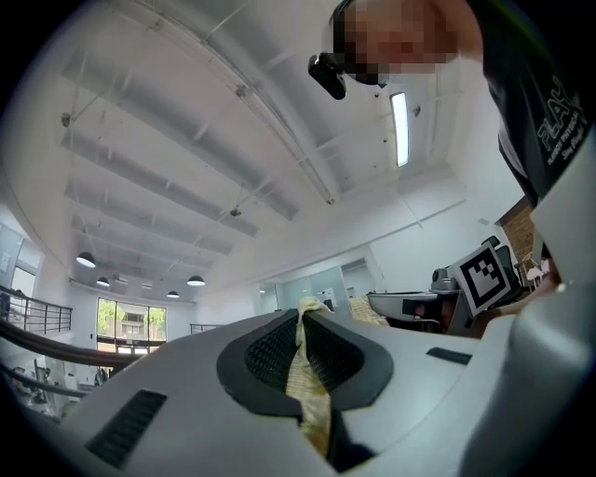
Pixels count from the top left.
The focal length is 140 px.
Which of pixel [172, 210] or pixel [347, 157] is the shorter distance from the camera? Tell me briefly.
=> It looks like pixel [347, 157] is nearer.
Which one's further back, pixel [223, 119] or pixel [245, 258]? Tell me briefly.
=> pixel [245, 258]
Which of pixel [217, 245] or pixel [419, 205] is the shorter distance from the camera? Tell me briefly.
=> Should be pixel [419, 205].
Is pixel [238, 265] less than 2 m away from where the picture was taken?
=> Nope.
